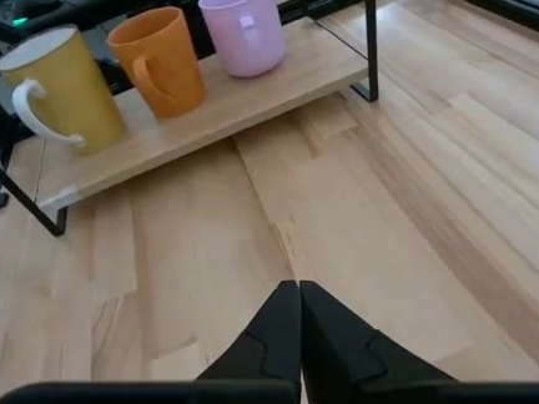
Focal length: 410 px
If a cloth is pulled across the picture starting from the left edge, which gets covered first: the white handle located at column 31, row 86 or the orange mug located at column 150, row 44?
the white handle
In a left-right flipped copy of this picture, which side would the white handle be on relative to the orange mug located at column 150, row 44, left or right?
right
Which side edge of the image is the yellow mug located at column 64, row 105 close to, right or left?
left
Which way should the camera turn, right or left, for the yellow mug located at column 64, row 105 to still be visible after whatever is at the centre of the current view has left the frame?
left
Ranking the objects by how close they appear to the image's bottom edge, closest first, does the yellow mug located at column 64, row 105 rank above the orange mug located at column 150, row 44?
yes
With y measured downward from the top of the image, whose center has the lower y number, the yellow mug located at column 64, row 105 or the orange mug located at column 150, row 44?
the orange mug
